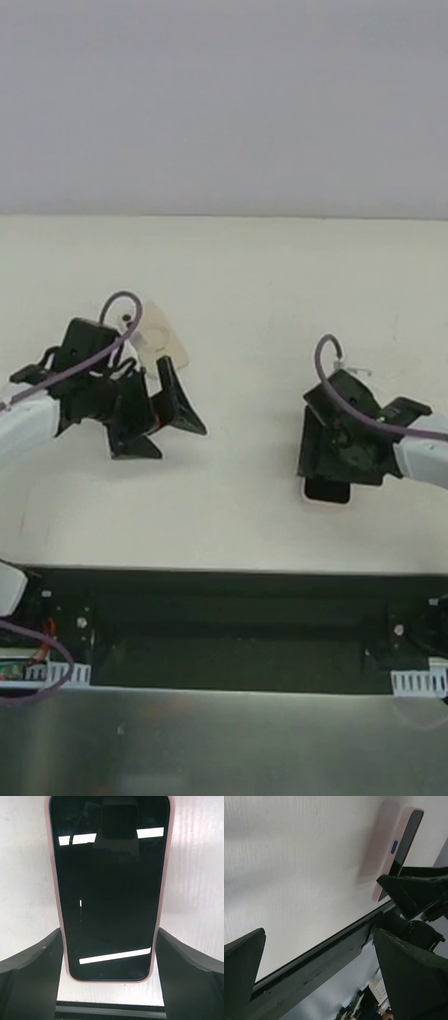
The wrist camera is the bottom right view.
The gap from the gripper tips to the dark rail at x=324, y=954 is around 24.6 cm.
